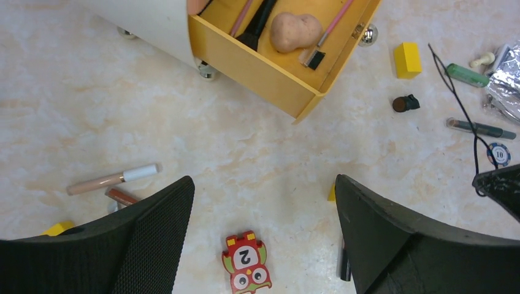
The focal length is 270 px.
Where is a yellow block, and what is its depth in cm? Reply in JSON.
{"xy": [406, 58], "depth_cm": 40.4}
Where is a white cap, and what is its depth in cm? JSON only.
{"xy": [146, 171], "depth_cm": 33.1}
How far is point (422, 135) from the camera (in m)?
0.41
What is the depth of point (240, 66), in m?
0.24
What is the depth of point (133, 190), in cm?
33.3
